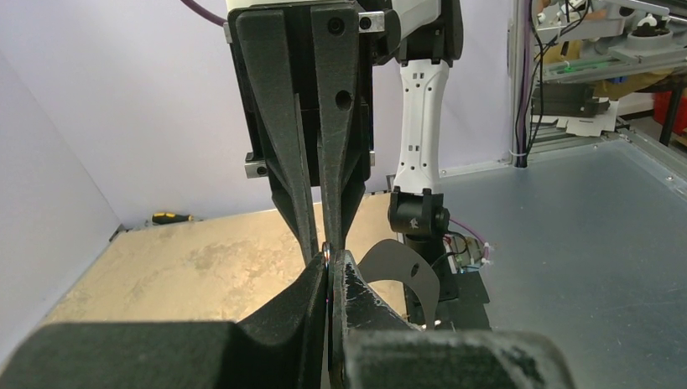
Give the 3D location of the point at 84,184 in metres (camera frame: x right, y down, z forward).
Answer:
(-0.641, -0.024, 0.902)

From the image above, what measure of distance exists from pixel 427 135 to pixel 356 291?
0.452 metres

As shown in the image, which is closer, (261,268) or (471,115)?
(261,268)

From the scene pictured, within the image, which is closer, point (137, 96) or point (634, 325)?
point (634, 325)

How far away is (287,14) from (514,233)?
0.596m

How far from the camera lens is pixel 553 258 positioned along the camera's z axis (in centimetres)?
56.9

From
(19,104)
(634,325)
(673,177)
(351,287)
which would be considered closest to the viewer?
(351,287)

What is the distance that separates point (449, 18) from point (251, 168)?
38.8cm

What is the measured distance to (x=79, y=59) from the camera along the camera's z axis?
763 mm

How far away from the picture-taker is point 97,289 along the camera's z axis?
0.761 meters

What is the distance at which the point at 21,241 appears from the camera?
29.07 inches

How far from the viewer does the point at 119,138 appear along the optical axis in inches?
33.90

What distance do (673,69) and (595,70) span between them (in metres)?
0.274

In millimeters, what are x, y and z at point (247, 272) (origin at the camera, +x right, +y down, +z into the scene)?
(-189, 152, 712)

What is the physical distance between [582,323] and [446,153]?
0.465m

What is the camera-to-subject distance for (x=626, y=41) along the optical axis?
113.5 cm

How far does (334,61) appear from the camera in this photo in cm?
16.4

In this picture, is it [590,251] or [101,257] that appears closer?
[590,251]

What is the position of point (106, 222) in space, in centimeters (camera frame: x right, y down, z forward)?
(-62.2, 7.4, 95.5)

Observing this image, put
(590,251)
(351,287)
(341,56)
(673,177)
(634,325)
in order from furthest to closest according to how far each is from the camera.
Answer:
(673,177)
(590,251)
(634,325)
(341,56)
(351,287)

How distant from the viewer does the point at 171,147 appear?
86.7 centimetres

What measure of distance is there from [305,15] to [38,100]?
0.939 m

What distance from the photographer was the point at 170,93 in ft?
2.605
